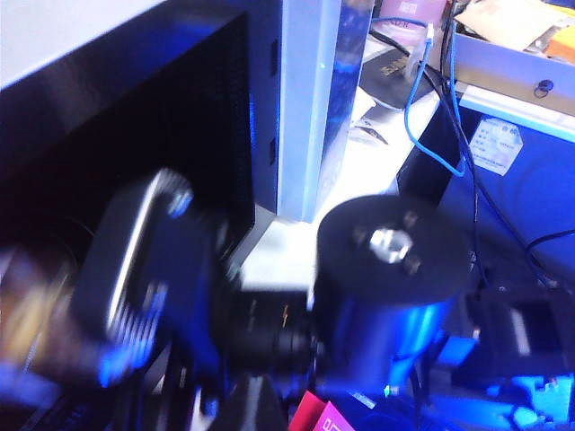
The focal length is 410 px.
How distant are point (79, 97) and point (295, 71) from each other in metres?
0.156

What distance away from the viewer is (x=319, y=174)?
0.327 m

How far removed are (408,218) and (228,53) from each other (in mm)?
107

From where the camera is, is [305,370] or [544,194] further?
[544,194]

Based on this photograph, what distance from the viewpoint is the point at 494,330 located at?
7.79 inches

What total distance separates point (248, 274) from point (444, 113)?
1.447 feet

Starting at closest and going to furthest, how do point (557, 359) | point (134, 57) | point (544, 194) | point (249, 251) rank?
point (134, 57)
point (557, 359)
point (249, 251)
point (544, 194)

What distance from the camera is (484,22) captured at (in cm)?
60.4

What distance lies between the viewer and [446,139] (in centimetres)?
66.2

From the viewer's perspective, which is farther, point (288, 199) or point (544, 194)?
point (544, 194)

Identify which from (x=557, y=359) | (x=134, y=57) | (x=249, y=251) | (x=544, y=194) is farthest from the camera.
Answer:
(x=544, y=194)

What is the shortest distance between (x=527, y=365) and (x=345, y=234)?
0.352 feet

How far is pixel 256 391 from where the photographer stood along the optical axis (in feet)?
0.284

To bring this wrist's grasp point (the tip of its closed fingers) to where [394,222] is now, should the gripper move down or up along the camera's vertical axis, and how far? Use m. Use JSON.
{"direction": "up", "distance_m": 0.036}

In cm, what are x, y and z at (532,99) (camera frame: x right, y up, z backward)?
(34.1, 16.9, -59.0)

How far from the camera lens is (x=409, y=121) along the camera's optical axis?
1.855 ft

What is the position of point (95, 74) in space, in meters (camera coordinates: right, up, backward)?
(-0.060, 0.043, -0.124)

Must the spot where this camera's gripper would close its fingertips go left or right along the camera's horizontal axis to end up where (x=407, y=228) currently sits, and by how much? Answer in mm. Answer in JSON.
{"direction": "right", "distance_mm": 55}

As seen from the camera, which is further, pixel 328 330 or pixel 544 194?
pixel 544 194

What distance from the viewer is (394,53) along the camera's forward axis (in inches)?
24.14

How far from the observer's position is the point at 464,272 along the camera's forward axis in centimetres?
15.3

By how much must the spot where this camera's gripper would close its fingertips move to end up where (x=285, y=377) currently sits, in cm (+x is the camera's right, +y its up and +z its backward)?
(0.4, -4.4, -11.3)

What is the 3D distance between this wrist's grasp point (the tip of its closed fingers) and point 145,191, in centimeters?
8.7

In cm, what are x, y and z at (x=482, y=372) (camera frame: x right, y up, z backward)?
(8.4, -7.0, -18.5)

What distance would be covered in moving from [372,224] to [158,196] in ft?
0.280

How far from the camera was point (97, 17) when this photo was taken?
0.442ft

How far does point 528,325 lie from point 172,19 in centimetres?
20.6
